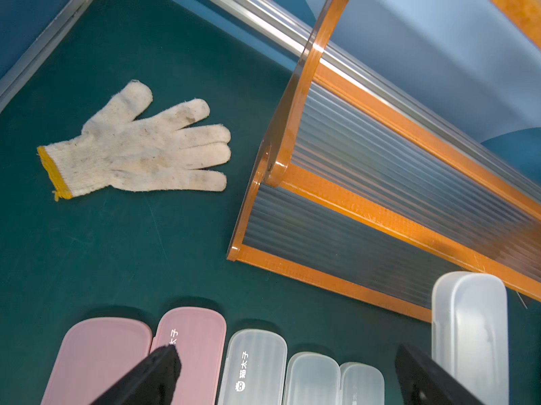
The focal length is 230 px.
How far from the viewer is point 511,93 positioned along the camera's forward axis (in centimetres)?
37.4

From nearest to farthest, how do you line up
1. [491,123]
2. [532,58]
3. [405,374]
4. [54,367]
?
[405,374]
[54,367]
[532,58]
[491,123]

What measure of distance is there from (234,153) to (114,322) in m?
0.241

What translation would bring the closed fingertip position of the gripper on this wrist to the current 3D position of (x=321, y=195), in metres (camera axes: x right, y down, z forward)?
(0.036, -0.062, 0.099)

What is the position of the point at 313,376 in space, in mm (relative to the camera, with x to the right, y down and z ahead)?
(56, 211, 275)

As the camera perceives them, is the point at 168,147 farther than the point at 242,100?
No

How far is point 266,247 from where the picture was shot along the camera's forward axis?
0.309 meters

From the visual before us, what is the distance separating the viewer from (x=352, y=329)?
1.057 ft

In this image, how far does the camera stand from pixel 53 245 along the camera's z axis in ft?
0.834

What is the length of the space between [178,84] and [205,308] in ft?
0.981

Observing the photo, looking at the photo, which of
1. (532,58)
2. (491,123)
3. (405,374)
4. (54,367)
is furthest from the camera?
(491,123)

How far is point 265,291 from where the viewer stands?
302mm

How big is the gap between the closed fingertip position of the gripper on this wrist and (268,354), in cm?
21.2

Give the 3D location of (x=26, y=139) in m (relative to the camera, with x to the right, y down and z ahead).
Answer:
(-0.268, -0.064, 0.280)

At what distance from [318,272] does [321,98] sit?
20.7 centimetres

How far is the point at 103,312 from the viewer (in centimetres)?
24.8

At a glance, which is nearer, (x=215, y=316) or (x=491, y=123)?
(x=215, y=316)

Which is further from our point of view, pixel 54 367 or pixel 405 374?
pixel 54 367

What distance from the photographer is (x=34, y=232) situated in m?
0.254

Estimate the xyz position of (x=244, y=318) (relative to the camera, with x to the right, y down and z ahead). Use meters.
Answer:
(-0.032, 0.139, 0.285)

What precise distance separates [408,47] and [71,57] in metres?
0.481

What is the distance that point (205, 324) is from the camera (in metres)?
0.259

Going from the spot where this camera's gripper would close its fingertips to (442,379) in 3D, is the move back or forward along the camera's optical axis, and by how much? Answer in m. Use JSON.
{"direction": "back", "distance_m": 0.029}

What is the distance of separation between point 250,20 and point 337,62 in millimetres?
143

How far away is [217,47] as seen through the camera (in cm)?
40.3

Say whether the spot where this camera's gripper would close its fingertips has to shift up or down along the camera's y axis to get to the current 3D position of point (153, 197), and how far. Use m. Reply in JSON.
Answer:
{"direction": "up", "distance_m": 0.061}

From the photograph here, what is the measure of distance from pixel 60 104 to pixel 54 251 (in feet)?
0.549
